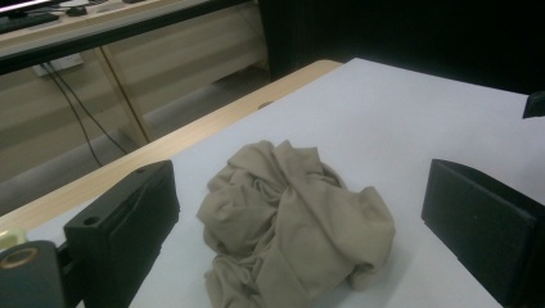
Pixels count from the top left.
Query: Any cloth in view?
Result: yes
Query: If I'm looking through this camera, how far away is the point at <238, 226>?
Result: ~9.1 in
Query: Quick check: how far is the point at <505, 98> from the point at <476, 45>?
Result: ~23.7 in
